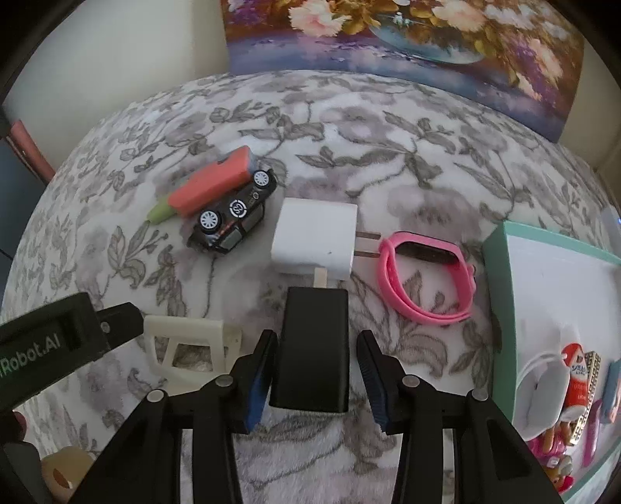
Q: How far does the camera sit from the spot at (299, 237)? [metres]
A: 0.119 metres or so.
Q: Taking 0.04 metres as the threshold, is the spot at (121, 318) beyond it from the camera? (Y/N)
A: Y
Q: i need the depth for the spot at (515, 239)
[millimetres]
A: Somewhere near 121 millimetres.
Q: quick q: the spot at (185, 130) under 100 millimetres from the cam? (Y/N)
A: N
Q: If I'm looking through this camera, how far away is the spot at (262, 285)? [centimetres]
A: It's 13.7 centimetres away.
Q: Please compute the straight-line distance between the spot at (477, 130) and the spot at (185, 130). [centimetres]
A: That's roughly 34.6 centimetres.
